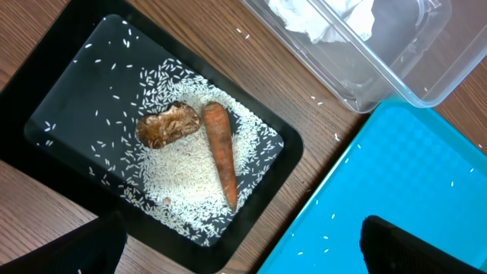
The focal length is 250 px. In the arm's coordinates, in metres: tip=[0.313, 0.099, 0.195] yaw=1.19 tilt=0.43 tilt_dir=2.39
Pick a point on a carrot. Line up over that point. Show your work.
Carrot: pixel (215, 116)
Spot straight below the gripper: (216, 159)
Gap right in the image ~ -0.001 m
Gap up in the image ~ 0.046 m
Image right, in the arm's axes = (cos(yaw), sin(yaw)) = (cos(1.19), sin(1.19)) = (0.372, 0.928)
Image up, in the arm's axes = (-sin(yaw), cos(yaw)) = (-0.928, 0.372)
Move = gap right * image right + gap up * image up = -0.001 * (0.372, 0.928) + 0.046 * (-0.928, 0.372) = (-0.043, 0.016) m
Target = tip + move = (0.313, 0.099) + (-0.043, 0.016) = (0.270, 0.115) m
Distance to move = sqrt((-0.043)**2 + 0.016**2) = 0.046 m
Already lined up (within 0.02 m)? 0.046 >= 0.02, so no
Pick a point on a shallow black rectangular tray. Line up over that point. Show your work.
Shallow black rectangular tray: pixel (33, 81)
Spot straight below the gripper: (216, 159)
Gap right in the image ~ -0.177 m
Gap up in the image ~ 0.079 m
Image right, in the arm's axes = (cos(yaw), sin(yaw)) = (cos(1.19), sin(1.19)) = (0.372, 0.928)
Image up, in the arm's axes = (-sin(yaw), cos(yaw)) = (-0.928, 0.372)
Move = gap right * image right + gap up * image up = -0.177 * (0.372, 0.928) + 0.079 * (-0.928, 0.372) = (-0.139, -0.135) m
Target = tip + move = (0.313, 0.099) + (-0.139, -0.135) = (0.174, -0.036) m
Distance to move = sqrt((-0.139)**2 + (-0.135)**2) = 0.194 m
Already lined up (within 0.02 m)? 0.194 >= 0.02, so no
